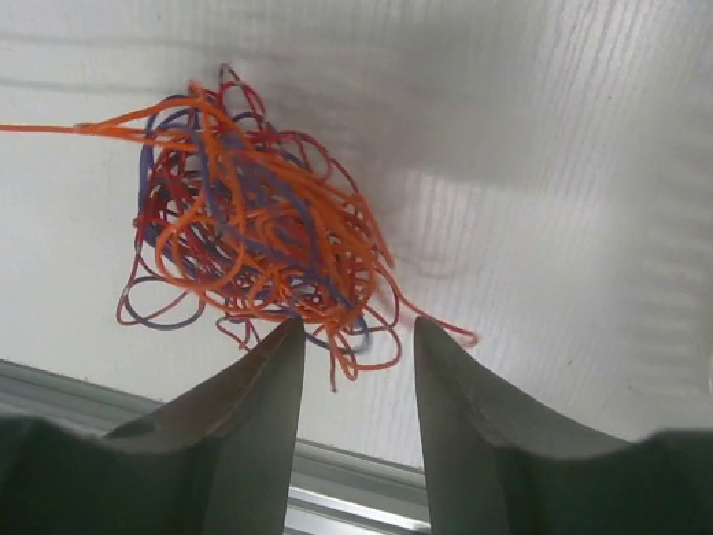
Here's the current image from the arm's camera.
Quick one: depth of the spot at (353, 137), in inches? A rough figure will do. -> 8 in.
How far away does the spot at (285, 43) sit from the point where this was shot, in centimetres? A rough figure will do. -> 18 cm.
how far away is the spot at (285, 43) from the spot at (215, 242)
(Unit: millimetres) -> 72 mm.
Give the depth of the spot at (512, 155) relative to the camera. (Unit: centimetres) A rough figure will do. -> 18 cm.
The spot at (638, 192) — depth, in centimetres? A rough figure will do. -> 18 cm.
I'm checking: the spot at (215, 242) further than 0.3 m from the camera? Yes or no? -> No.
